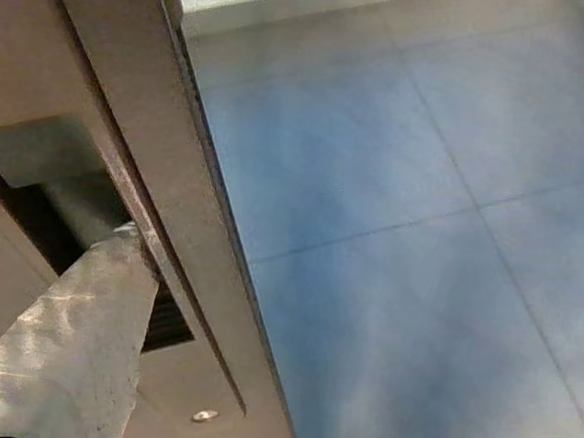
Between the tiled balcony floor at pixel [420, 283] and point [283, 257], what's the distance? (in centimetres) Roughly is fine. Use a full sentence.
The real-world distance between the tiled balcony floor at pixel [420, 283] and point [283, 257] is approximately 32 cm.
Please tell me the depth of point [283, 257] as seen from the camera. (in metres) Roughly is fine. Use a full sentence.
From where the picture was taken, point [283, 257] is about 1.37 m away.
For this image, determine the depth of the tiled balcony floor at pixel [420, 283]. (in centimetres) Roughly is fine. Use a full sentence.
From where the picture was taken, the tiled balcony floor at pixel [420, 283] is about 130 cm away.
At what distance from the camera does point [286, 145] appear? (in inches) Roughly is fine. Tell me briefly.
Point [286, 145] has a depth from the camera of 61 in.
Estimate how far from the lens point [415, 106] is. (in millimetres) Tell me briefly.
Point [415, 106] lies at roughly 1601 mm from the camera.
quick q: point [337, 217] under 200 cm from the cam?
yes
